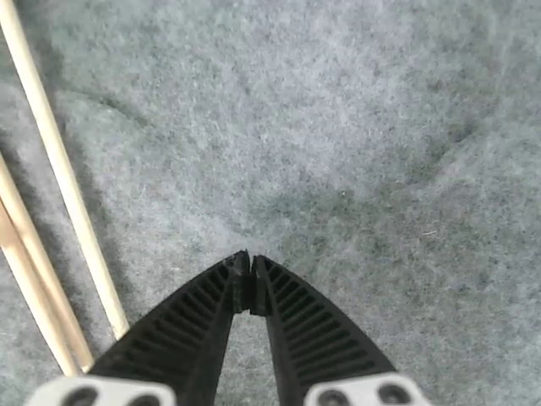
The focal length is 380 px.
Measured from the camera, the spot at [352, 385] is 3.0 inches away.
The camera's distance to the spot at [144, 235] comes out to 5.6 inches.
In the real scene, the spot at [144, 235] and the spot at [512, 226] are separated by 5.6 inches, point to point.
